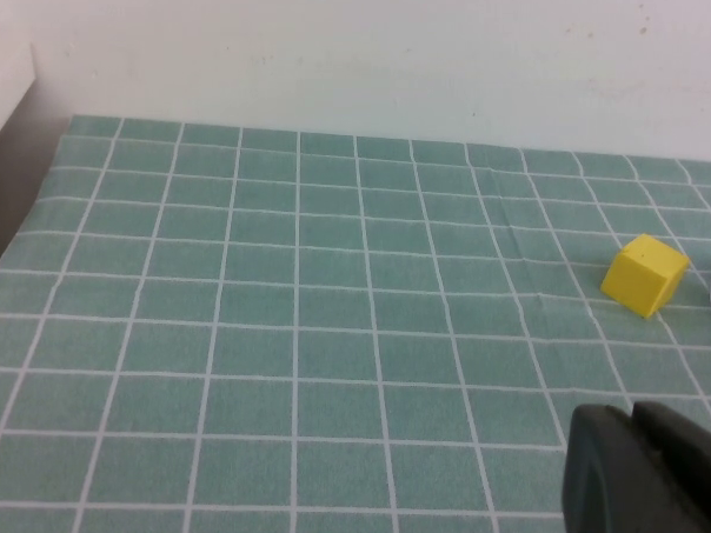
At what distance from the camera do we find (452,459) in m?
0.369

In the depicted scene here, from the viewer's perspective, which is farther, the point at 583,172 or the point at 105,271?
the point at 583,172

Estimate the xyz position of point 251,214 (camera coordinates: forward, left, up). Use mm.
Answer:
(516, 75, 37)

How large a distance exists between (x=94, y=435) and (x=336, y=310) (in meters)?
0.159

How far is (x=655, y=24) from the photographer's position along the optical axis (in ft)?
1.908

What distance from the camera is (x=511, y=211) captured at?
0.560 metres

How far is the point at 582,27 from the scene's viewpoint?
57.9 cm

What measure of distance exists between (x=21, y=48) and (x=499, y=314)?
1.349 feet

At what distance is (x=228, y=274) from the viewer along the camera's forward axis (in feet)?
1.518

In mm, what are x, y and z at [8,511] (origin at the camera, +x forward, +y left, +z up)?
(320, 154, -109)

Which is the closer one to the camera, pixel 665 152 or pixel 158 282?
pixel 158 282

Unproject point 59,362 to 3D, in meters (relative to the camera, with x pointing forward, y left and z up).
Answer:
(0.389, 0.160, -0.052)

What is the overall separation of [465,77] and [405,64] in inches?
2.06

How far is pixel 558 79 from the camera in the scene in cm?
60.7

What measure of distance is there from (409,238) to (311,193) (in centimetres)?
8.6

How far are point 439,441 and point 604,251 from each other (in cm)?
23.2

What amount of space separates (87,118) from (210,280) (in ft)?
0.761

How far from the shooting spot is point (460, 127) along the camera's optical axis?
2.069 ft

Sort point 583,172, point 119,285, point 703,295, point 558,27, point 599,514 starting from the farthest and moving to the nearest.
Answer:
1. point 583,172
2. point 558,27
3. point 703,295
4. point 119,285
5. point 599,514

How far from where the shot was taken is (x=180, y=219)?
0.503 metres

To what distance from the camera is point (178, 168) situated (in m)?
0.552

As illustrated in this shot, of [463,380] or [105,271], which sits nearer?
[463,380]

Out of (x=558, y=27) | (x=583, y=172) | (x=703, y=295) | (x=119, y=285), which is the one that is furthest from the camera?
(x=583, y=172)
